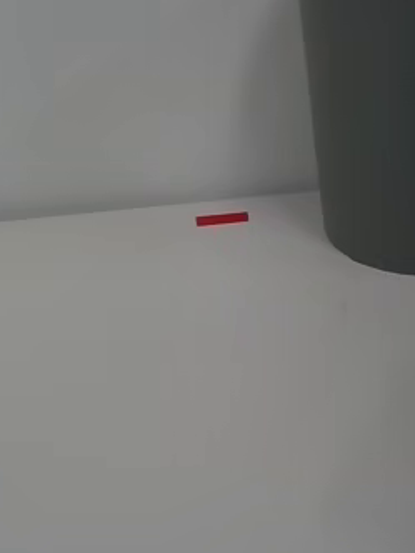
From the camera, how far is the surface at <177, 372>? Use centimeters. The surface at <177, 372> sits about 40.1 cm away.
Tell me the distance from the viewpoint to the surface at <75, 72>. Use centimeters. The depth is 55.9 cm.
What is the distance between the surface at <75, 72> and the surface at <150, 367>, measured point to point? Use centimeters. Around 28.7 cm, point to point.
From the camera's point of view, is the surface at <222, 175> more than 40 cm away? Yes.
